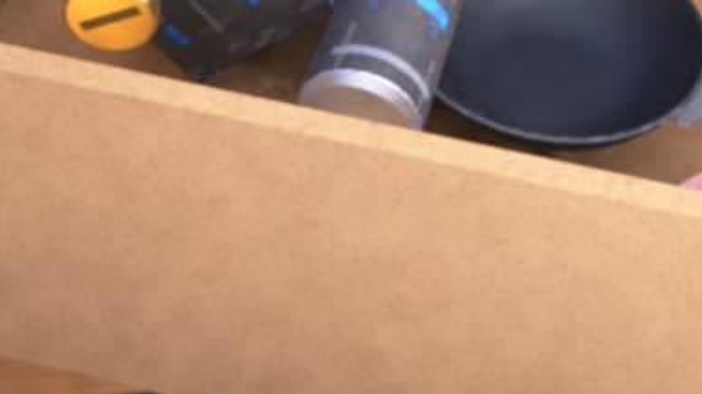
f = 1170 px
Compute the depth difference, the bowl at [570, 43] minus the can at [396, 11]. [mm] -> 121 mm.
Okay, point [54, 354] versus point [162, 74]: which one's closer to the camera? -> Point [54, 354].
Work out which of point [602, 46] and point [79, 303] is closer to the camera. -> Point [79, 303].
Identify the one closer to the camera: point [576, 61] or point [66, 204]. -> Point [66, 204].
Find the depth of point [499, 39]. [mm] -> 612 mm.
Estimate, in the real 3D scene, the distance from the bowl at [570, 43] to the can at [396, 11]. [mm] -> 155 mm.
